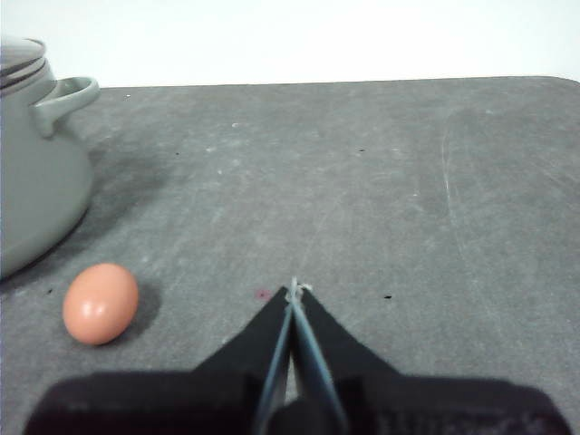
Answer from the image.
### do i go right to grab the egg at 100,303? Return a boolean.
false

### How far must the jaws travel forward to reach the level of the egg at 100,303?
about 9.6 cm

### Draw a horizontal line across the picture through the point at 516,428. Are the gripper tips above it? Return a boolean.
true

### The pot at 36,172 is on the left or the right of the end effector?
left

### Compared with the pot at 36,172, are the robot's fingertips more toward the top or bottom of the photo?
bottom

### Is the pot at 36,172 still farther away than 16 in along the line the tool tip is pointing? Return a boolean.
false

